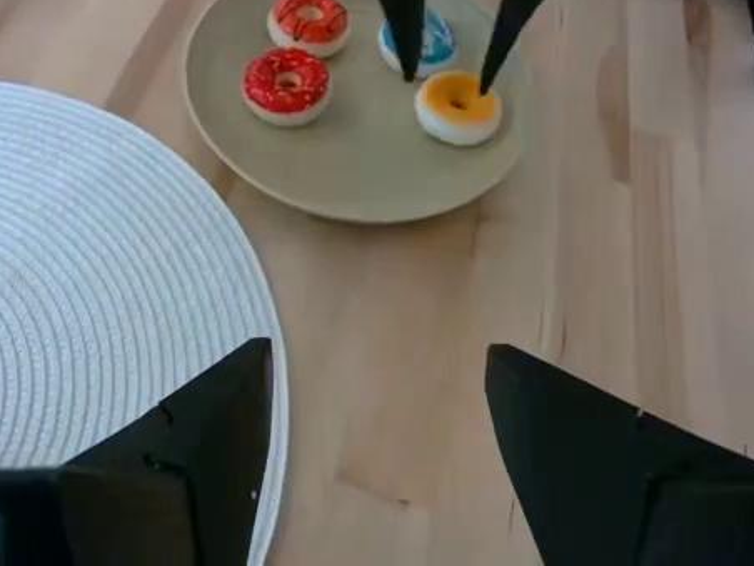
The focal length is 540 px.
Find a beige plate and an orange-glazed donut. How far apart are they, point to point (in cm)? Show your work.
Beige plate: at (357, 167), depth ~ 30.0 cm
Orange-glazed donut: at (309, 15), depth ~ 32.2 cm
Offset in the image plane ~ 9.9 cm
Depth offset = 32.2 - 30.0 = 2.2 cm
Straight-line distance = sqrt(offset in the image plane**2 + depth offset**2) = sqrt(9.9**2 + 2.2**2) = 10.1 cm
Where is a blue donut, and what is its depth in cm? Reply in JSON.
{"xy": [439, 40], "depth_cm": 33.1}
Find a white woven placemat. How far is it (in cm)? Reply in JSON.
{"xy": [30, 276], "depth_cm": 25.6}
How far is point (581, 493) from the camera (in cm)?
7.2
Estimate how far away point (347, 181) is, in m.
0.295
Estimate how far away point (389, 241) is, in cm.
28.7
